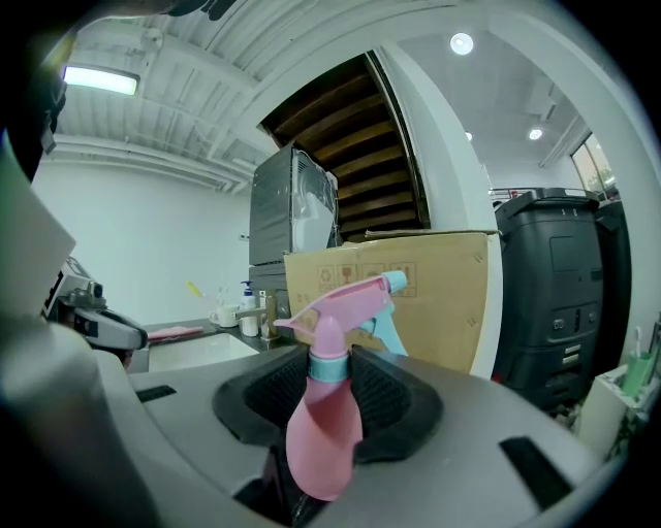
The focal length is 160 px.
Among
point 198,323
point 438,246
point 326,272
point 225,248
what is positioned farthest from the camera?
point 225,248

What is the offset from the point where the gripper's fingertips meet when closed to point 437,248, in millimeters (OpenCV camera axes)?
(201, -86, 145)

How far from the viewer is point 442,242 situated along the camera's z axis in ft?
0.808

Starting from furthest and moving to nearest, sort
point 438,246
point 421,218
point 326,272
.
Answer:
1. point 421,218
2. point 326,272
3. point 438,246

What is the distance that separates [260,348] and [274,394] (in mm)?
440

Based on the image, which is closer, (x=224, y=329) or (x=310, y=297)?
(x=310, y=297)

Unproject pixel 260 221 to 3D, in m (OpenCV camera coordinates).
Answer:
(-0.491, -0.316, 1.021)

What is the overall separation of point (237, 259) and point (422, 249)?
262.8 cm

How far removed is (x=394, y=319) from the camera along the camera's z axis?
0.990 feet

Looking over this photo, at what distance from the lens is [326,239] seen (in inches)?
41.72

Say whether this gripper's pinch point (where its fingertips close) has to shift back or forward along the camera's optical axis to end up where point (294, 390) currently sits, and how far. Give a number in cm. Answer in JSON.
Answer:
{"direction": "back", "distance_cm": 2.1}

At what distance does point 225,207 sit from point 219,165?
0.687m

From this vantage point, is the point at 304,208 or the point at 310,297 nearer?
the point at 310,297

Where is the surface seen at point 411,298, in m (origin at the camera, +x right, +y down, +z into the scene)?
(0.158, 0.064, 0.282)

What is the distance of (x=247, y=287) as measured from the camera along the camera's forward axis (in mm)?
535

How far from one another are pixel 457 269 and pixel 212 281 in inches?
102.78

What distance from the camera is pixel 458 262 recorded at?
236 millimetres

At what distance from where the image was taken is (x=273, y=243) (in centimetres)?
93.7

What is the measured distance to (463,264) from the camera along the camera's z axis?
23.1 centimetres

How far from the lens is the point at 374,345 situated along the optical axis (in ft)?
1.071

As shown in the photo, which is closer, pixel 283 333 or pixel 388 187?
pixel 283 333

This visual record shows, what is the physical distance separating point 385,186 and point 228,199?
2343mm

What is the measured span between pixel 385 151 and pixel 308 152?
0.880 meters

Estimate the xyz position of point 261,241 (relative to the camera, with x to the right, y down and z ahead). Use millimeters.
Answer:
(-468, -165, 1005)

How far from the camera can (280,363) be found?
0.079 m

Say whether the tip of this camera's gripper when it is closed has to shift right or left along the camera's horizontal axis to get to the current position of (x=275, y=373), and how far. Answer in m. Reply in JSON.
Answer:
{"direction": "left", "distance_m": 0.022}

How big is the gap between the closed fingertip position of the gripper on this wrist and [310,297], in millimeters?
323
